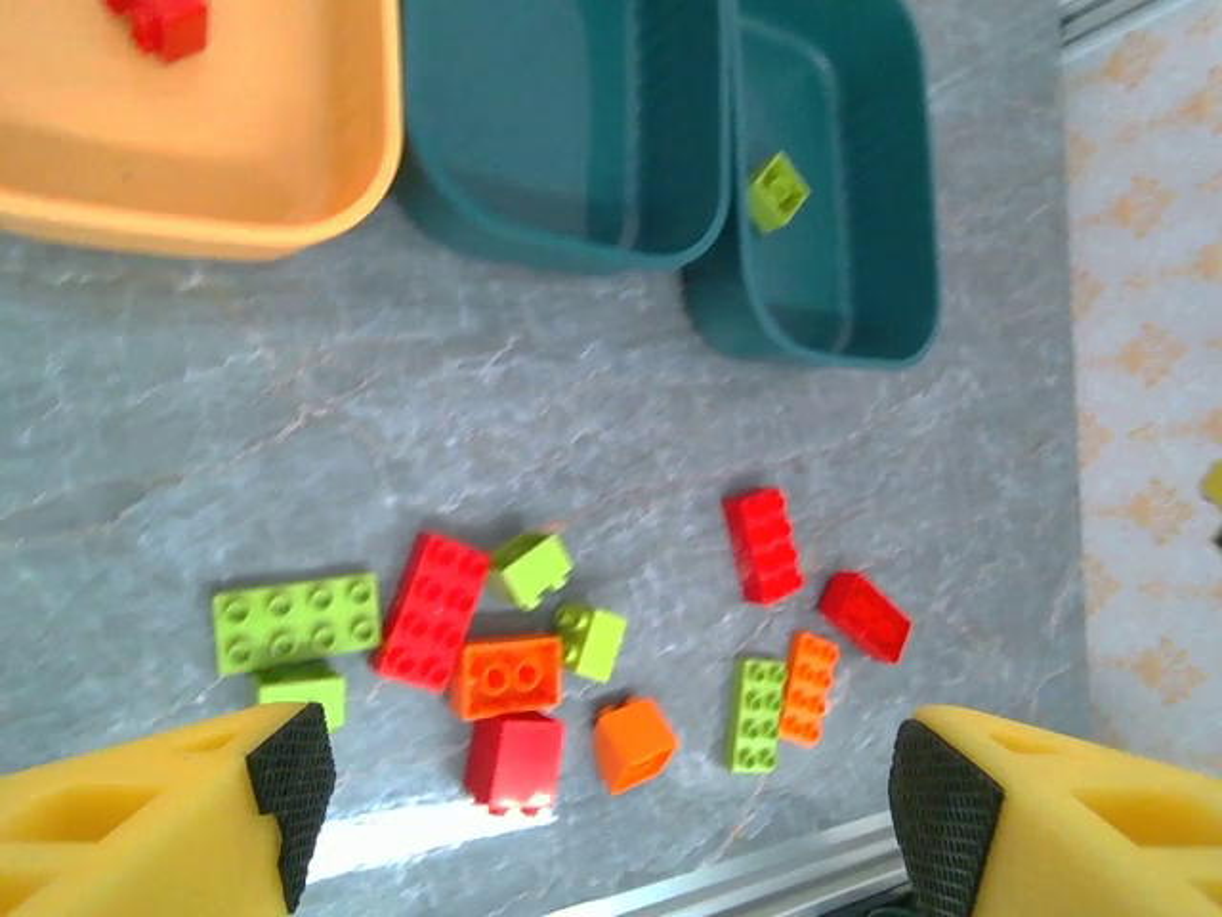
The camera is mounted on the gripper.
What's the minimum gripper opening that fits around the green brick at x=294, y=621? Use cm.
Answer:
Around 3.2 centimetres
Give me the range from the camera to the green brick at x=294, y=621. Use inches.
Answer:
Around 12.0 inches
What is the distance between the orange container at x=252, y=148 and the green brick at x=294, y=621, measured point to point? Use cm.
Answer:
Around 19.8 centimetres
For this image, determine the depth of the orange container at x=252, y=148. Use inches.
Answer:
Around 12.3 inches
